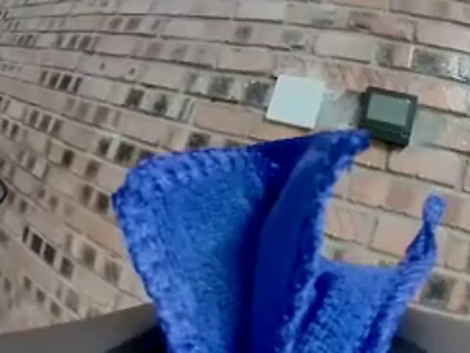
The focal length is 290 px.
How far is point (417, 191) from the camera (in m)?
0.435
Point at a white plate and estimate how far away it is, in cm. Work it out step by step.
Pixel: (297, 103)
Opposite edges: (272, 94), (321, 108)
Apparent span = sqrt((321 - 272)**2 + (108 - 94)**2) = 51 px
Physical span ~ 9.0 cm
Depth = focal length * physical span / apparent span = 290 * 9.0 / 51 = 51.2 cm
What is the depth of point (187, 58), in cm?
59.7
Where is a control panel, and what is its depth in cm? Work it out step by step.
Pixel: (390, 118)
Opposite edges: (359, 111), (412, 123)
Apparent span = sqrt((412 - 359)**2 + (123 - 111)**2) = 54 px
Physical span ~ 8.9 cm
Depth = focal length * physical span / apparent span = 290 * 8.9 / 54 = 47.8 cm
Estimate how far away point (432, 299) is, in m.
0.390
